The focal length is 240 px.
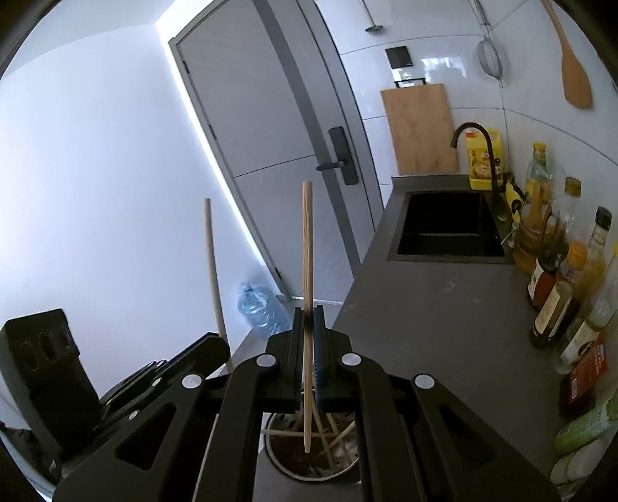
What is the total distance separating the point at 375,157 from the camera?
0.935 meters

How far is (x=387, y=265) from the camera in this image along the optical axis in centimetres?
57.9

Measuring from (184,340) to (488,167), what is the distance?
1744mm

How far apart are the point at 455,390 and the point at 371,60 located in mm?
1034

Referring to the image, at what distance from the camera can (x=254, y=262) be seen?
5.647 ft

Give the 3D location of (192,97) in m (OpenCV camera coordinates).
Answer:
(-0.693, -0.969, 1.079)

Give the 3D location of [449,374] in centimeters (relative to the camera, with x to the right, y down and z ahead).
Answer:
(23.5, 19.4, 30.2)

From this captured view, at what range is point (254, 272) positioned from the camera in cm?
171.7

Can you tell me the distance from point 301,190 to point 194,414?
1.262 meters

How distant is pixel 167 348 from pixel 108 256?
62.5cm

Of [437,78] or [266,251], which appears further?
[266,251]

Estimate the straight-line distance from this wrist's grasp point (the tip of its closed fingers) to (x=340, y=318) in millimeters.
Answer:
383

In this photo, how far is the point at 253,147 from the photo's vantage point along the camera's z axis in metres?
1.191

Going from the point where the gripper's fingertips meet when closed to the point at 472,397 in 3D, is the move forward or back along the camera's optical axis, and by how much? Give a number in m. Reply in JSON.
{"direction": "forward", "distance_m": 0.121}

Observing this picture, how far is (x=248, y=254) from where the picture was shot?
5.487 feet

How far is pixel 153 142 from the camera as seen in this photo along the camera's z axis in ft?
3.280

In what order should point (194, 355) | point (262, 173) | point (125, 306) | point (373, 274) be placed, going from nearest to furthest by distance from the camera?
1. point (194, 355)
2. point (373, 274)
3. point (125, 306)
4. point (262, 173)

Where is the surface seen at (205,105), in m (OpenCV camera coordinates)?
(-0.595, -0.889, 1.103)

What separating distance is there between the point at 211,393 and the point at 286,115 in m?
1.175

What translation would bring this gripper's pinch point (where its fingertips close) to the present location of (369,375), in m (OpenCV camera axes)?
(0.020, 0.004, -0.058)

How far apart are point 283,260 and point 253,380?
5.317 ft

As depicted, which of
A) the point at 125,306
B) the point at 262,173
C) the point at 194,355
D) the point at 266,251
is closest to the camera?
the point at 194,355

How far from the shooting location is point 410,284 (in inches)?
19.63

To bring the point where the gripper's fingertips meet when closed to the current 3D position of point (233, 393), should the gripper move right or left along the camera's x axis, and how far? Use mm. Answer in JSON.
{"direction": "left", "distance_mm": 23}

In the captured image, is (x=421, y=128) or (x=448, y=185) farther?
(x=448, y=185)

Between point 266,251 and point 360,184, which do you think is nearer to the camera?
point 360,184

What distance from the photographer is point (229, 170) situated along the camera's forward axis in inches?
53.67
